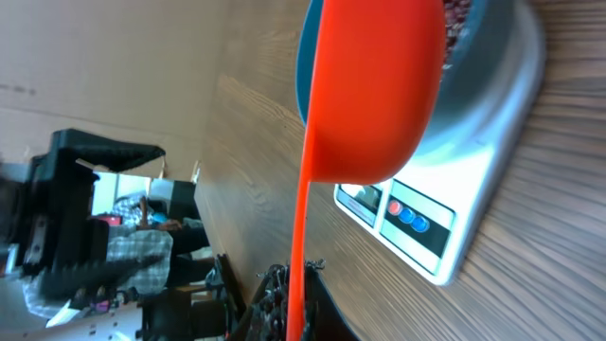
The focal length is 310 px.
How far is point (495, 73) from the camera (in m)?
0.172
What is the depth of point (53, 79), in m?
0.762
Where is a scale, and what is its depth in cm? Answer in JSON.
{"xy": [419, 209], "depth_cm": 24.2}
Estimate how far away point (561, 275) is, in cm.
17.7
